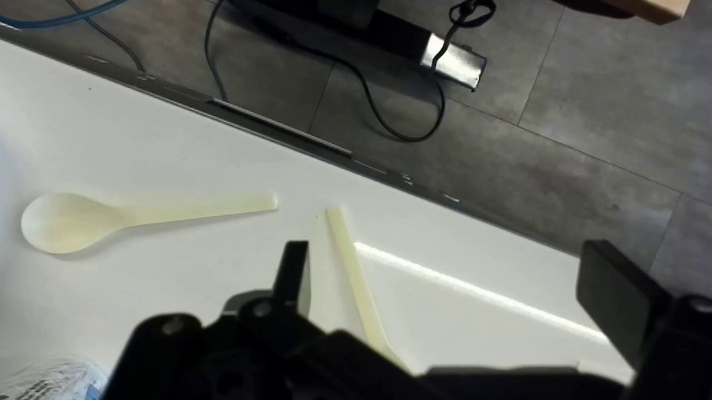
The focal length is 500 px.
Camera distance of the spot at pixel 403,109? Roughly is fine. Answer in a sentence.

The camera sees the spot at pixel 403,109 at a depth of 1.20 m.

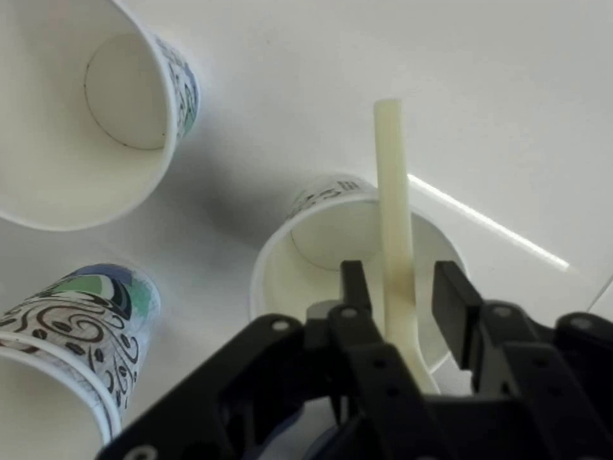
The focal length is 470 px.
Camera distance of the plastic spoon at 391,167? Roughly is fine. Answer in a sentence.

The camera sees the plastic spoon at 391,167 at a depth of 0.16 m.

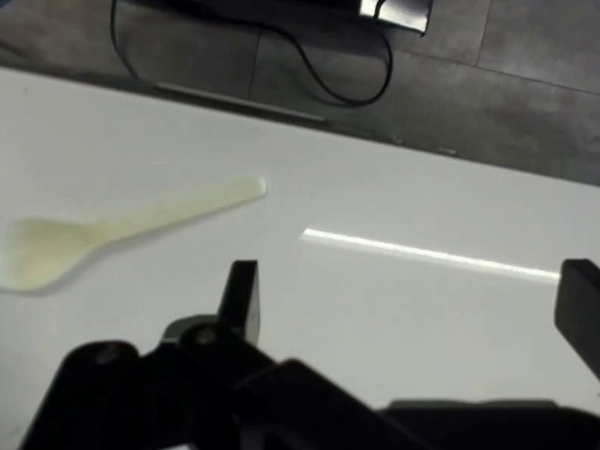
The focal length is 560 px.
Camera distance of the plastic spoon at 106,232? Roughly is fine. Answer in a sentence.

The camera sees the plastic spoon at 106,232 at a depth of 0.30 m.

